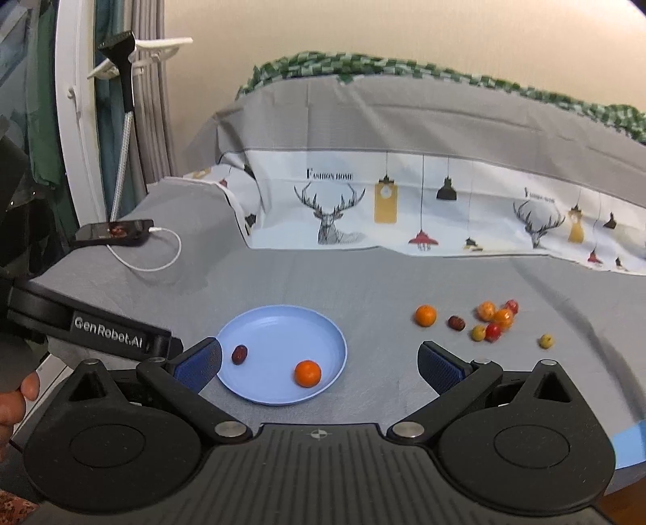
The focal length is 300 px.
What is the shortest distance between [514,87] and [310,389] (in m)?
0.998

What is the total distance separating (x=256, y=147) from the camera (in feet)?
2.505

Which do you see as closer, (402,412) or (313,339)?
(402,412)

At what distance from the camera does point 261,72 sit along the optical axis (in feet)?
2.639

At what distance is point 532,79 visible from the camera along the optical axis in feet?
2.139

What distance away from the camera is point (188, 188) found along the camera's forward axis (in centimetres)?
61.0

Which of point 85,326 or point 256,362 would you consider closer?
point 85,326

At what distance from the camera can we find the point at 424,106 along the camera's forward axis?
0.672 m

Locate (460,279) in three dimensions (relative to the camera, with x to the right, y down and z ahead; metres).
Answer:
(0.300, 0.019, 0.602)

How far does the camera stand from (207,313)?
0.490 metres

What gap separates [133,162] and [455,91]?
1.018 metres

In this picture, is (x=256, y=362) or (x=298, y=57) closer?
(x=256, y=362)

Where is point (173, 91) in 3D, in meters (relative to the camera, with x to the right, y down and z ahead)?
(-0.579, -0.703, 0.926)

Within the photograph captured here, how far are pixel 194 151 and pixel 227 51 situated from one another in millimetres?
398

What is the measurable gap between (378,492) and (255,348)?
42.6cm

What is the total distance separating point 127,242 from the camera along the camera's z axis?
0.410 m

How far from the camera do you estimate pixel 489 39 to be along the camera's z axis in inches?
24.88

